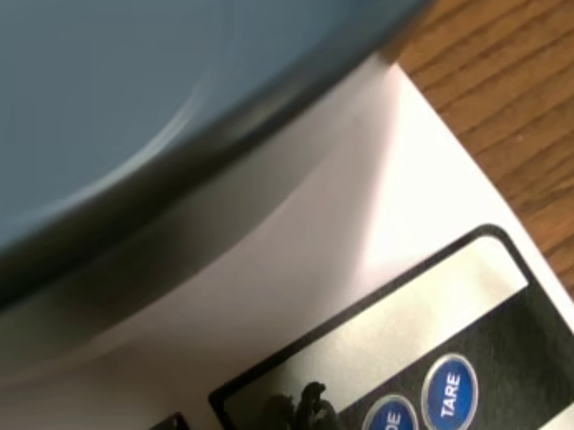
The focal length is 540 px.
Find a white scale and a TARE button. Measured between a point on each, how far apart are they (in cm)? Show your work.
White scale: at (55, 425), depth ≈ 9.4 cm
TARE button: at (448, 389), depth ≈ 10.3 cm
Offset across the image ≈ 7.2 cm
Depth offset = 10.3 − 9.4 = 0.9 cm
Total distance = √(offset across the image² + depth offset²) = √(7.2² + 0.9²) = 7.3 cm
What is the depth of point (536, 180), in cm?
14.2
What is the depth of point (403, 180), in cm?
11.4
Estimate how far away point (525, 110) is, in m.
0.149
